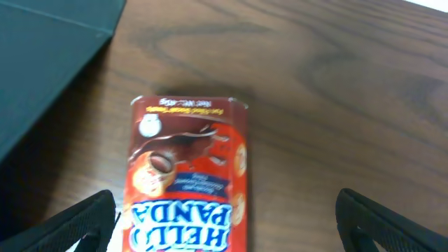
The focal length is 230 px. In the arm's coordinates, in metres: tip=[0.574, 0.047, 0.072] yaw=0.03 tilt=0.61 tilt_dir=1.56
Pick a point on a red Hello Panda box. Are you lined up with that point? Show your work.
Red Hello Panda box: at (189, 174)
Spot straight below the gripper: (220, 196)
Gap right in the picture: about -0.018 m
Gap up in the picture: about 0.014 m
Picture right, in the arm's axes = (cos(yaw), sin(yaw)) = (cos(0.03), sin(0.03)) = (1.000, 0.030)
Picture up, in the arm's axes = (-sin(yaw), cos(yaw)) = (-0.030, 1.000)
Move = gap right * picture right + gap up * picture up = -0.018 * (1.000, 0.030) + 0.014 * (-0.030, 1.000) = (-0.018, 0.013) m
Goal = tip + move = (0.574, 0.047) + (-0.018, 0.013) = (0.556, 0.060) m
Length of the move = sqrt((-0.018)^2 + 0.013^2) = 0.022 m
Lined up (within 0.02 m)? 0.022 >= 0.02, so no
